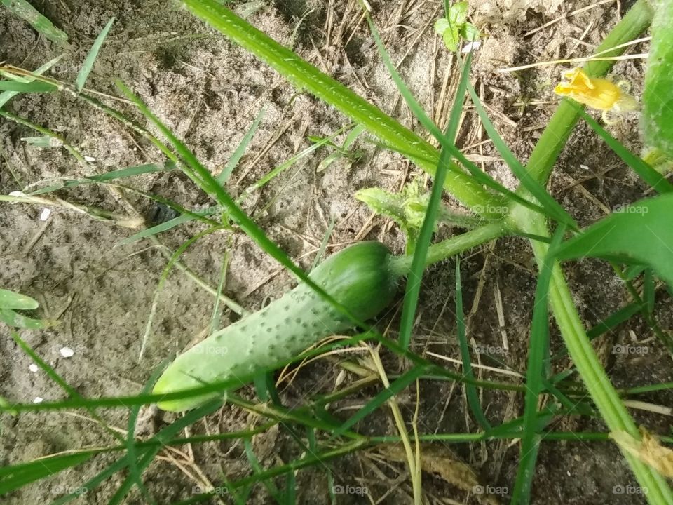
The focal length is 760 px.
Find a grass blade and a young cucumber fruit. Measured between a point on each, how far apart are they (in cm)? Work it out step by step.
Grass blade: at (465, 351), depth ~ 27.4 cm
Young cucumber fruit: at (286, 324), depth ~ 29.2 cm
Difference in the image plane ~ 6.6 cm
Depth difference = 29.2 - 27.4 = 1.8 cm
Total distance = sqrt(difference in the image plane**2 + depth difference**2) = sqrt(6.6**2 + 1.8**2) = 6.8 cm
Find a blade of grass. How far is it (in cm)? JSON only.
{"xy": [432, 207], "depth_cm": 23.7}
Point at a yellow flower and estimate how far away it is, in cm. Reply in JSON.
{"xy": [594, 92], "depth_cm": 26.0}
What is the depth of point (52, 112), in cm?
35.2
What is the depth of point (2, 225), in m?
0.348
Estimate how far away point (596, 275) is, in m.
0.306
